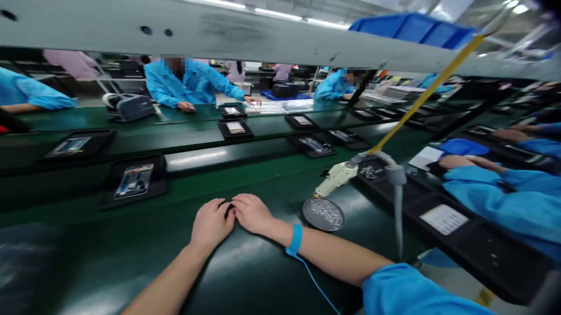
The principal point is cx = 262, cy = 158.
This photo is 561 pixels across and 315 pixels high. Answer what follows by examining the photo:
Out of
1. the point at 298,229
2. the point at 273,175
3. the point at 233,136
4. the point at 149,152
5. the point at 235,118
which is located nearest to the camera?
the point at 298,229

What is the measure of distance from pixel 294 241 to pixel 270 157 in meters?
0.39

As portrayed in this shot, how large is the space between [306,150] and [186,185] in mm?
524

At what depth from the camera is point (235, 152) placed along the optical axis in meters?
0.62

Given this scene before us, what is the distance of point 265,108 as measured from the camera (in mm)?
1074

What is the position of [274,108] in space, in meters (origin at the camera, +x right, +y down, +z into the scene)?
(0.096, -0.530, 1.116)

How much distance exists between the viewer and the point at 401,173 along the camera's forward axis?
198 millimetres

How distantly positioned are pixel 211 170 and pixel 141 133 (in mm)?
518

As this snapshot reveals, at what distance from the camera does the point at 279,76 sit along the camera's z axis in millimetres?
3846

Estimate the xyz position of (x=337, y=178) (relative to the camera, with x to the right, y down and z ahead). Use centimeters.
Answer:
(15.6, 5.6, 29.3)

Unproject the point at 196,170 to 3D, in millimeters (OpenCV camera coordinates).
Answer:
(-236, 57, 500)

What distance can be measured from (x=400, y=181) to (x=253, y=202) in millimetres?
295

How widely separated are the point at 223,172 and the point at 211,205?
16.8 cm

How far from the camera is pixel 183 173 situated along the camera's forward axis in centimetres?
48.2

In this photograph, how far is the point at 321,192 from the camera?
35.7cm

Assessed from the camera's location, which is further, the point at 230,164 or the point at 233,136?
the point at 233,136

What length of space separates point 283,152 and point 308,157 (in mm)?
116

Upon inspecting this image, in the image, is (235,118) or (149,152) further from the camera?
(235,118)

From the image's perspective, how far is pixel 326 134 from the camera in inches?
32.30

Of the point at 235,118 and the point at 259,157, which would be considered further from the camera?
the point at 235,118

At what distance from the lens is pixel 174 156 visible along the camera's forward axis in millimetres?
582

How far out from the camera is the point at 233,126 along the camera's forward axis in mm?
804

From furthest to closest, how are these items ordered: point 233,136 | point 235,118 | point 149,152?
point 235,118
point 233,136
point 149,152
